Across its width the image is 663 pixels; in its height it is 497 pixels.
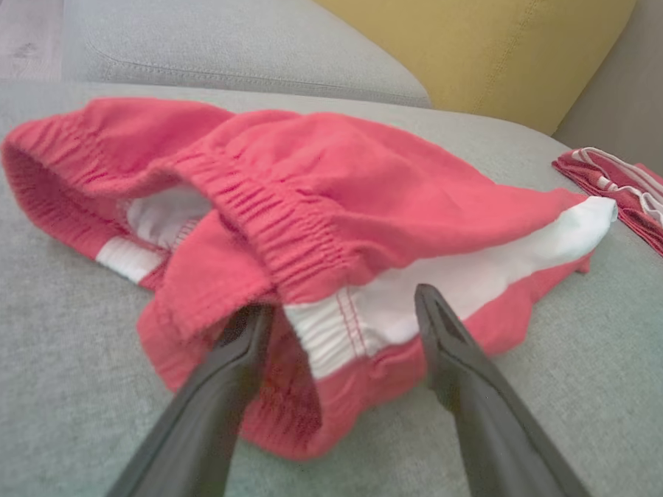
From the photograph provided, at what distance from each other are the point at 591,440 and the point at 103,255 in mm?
210

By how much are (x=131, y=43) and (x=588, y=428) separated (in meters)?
0.550

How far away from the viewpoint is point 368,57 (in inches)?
24.78

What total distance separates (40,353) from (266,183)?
0.087 meters

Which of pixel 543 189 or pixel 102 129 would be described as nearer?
pixel 102 129

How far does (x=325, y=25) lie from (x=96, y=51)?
0.420 m

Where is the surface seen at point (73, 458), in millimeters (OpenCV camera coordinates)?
(-68, 55, 91)

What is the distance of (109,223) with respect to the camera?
0.453ft

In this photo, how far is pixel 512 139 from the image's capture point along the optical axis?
435 mm

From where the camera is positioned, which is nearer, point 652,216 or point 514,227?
point 514,227

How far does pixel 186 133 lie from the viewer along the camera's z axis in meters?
0.142

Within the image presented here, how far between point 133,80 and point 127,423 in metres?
0.431

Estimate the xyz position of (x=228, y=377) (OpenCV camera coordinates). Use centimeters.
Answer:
(-2.1, 2.6, 7.3)

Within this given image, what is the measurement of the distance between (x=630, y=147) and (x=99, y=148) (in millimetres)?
903

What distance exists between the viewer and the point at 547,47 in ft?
2.008

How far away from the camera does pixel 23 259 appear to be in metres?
0.129

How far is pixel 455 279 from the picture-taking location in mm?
140

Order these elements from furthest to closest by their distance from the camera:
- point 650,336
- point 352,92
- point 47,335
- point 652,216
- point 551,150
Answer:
point 352,92 → point 551,150 → point 652,216 → point 650,336 → point 47,335

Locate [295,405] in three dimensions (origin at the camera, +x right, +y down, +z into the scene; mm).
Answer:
(-11, 46, 104)

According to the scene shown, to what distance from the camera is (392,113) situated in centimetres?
37.5

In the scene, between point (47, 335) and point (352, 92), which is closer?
point (47, 335)

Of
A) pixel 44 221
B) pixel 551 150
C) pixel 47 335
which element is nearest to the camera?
pixel 47 335

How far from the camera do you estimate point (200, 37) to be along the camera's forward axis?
474 mm
